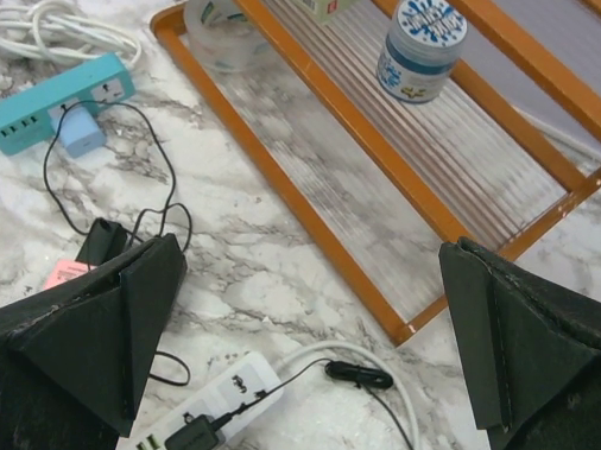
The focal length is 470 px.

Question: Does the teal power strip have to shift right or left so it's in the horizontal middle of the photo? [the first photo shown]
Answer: right

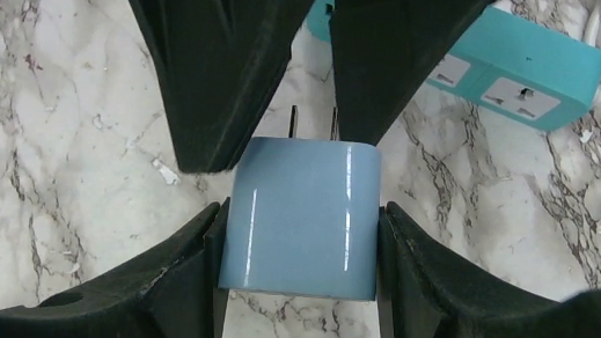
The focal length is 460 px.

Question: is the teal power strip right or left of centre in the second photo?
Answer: right

